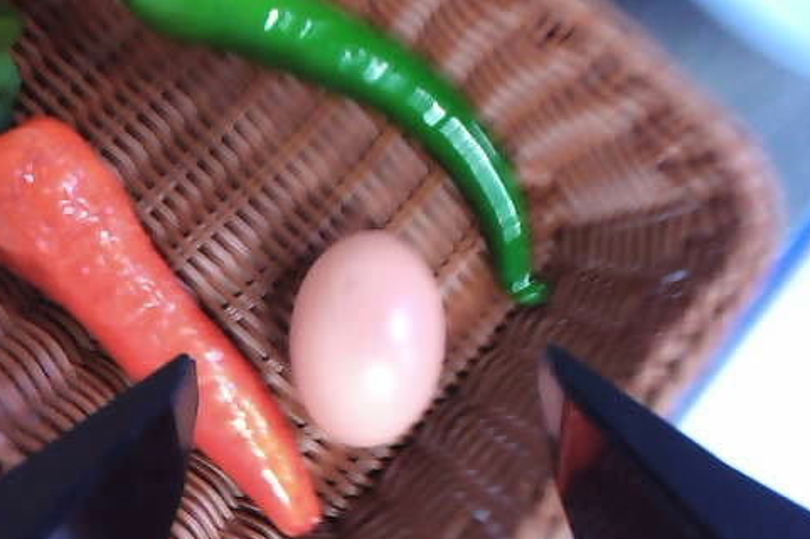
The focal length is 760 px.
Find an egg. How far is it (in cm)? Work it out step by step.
Position in the image: (367, 317)
Endpoints: (367, 231), (367, 445)
Span in pixels = 445 - 231 = 214 px
Real span ≈ 6.1 cm
Depth = focal length · real span / span in pixels = 760 · 6.1 / 214 = 21.7 cm
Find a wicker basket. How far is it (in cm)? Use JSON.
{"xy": [248, 169], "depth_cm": 25.3}
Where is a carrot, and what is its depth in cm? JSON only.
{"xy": [27, 194], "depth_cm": 20.7}
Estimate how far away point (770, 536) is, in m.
0.073
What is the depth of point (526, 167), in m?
0.261
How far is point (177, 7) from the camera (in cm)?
22.5
